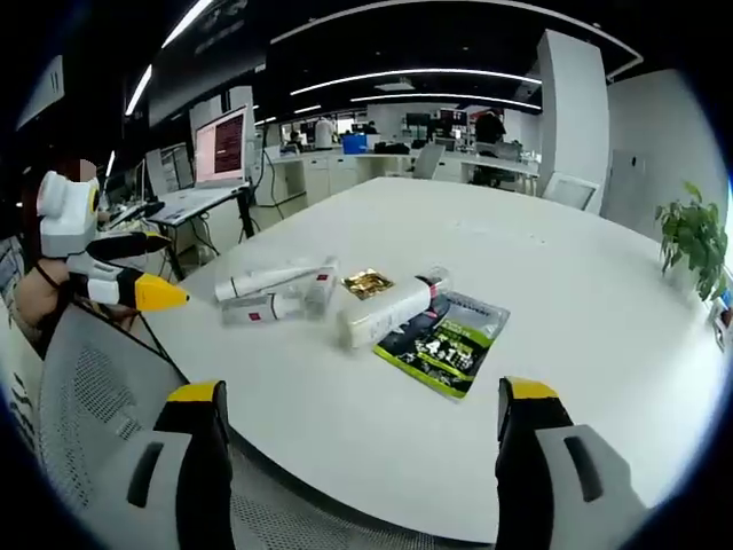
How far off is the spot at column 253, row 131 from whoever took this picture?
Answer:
3.54 m
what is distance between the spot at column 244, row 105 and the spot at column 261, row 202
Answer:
3.35 m
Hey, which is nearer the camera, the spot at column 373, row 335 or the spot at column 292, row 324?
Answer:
the spot at column 373, row 335
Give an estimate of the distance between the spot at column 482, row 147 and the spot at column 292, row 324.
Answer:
3.83 m
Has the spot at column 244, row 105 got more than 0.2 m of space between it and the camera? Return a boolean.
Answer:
true
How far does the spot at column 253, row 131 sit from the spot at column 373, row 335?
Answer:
4.70 m
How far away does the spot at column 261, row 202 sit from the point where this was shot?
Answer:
3.51 m
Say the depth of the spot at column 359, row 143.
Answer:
2.60 m
